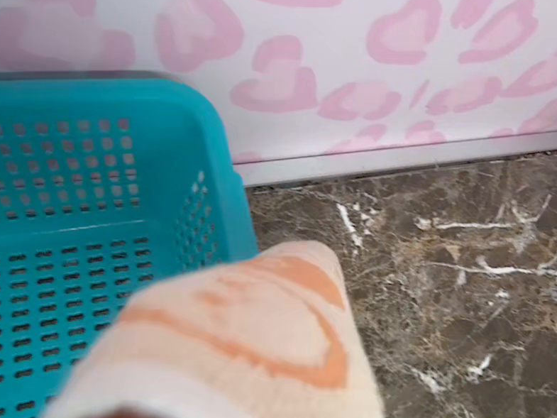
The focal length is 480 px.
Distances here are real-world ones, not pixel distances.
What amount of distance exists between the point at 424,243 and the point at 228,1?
0.243m

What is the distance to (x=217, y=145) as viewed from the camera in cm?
28.5

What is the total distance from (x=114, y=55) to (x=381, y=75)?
0.188 meters

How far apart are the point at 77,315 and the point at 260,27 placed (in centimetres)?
20.9

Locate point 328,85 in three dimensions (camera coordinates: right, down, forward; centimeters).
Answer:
(4.0, -8.6, 36.4)

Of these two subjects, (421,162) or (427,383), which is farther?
(421,162)

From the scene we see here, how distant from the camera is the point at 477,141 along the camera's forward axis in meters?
0.482

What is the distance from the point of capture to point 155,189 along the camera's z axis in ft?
1.120

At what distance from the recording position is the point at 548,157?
1.579 feet

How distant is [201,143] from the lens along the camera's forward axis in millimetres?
290

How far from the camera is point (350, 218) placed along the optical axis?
0.405m

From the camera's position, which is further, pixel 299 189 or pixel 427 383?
pixel 299 189

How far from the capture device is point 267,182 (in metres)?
0.411

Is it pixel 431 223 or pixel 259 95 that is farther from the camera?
pixel 431 223

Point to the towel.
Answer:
[244, 399]

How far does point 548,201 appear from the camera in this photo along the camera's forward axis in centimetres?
45.4

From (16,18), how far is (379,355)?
301 millimetres

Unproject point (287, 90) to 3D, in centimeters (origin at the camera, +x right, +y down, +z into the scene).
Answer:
(0.9, -8.1, 36.0)
